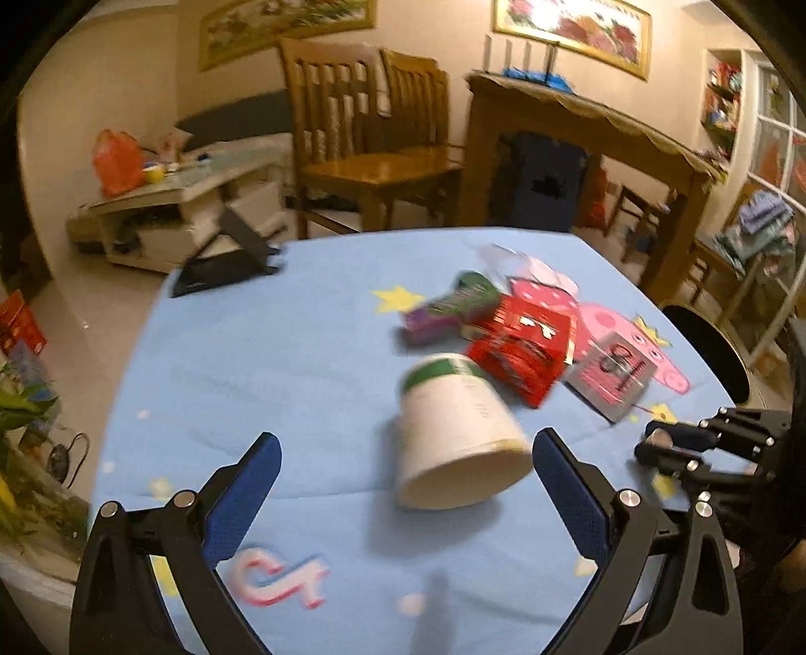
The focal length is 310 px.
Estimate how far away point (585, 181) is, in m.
1.582
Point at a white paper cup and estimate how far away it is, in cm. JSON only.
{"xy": [454, 434], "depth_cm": 13.4}
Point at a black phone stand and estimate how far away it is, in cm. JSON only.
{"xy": [222, 257], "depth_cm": 31.5}
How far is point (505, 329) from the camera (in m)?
0.239
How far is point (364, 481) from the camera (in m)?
0.167
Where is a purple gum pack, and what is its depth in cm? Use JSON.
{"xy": [444, 308], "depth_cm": 24.2}
